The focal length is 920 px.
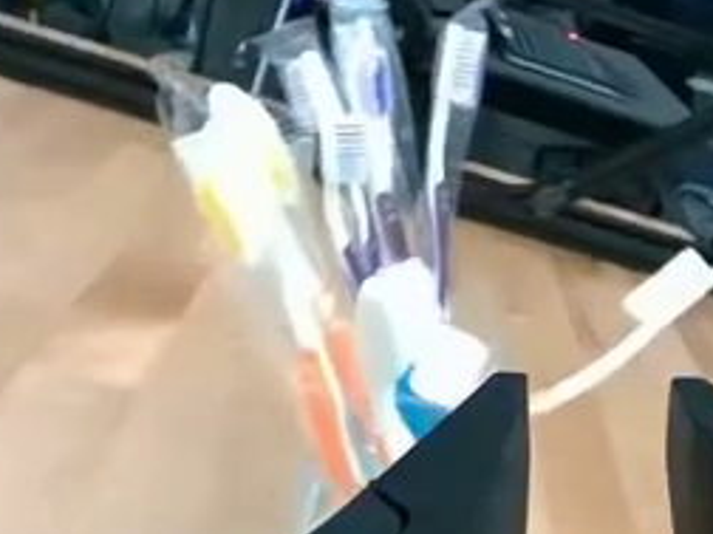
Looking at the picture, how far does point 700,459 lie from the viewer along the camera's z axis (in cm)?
8.5

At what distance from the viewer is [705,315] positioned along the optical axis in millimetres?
728

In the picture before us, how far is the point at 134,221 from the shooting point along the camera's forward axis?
588 mm

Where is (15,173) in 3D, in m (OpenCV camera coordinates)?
(-0.204, -0.057, 0.599)

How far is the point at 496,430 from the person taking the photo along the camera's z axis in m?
0.086

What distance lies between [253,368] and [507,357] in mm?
166

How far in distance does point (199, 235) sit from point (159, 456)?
8.82 inches

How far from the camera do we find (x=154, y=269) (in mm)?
536

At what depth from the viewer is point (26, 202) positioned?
571 mm

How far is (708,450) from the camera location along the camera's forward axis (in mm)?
83

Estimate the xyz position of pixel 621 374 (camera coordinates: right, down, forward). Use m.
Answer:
(0.172, 0.070, 0.577)

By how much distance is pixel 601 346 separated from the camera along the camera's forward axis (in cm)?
61.1

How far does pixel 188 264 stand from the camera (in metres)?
0.556

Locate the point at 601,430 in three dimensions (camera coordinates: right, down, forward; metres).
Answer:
(0.138, 0.093, 0.503)

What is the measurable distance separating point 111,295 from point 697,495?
440 mm
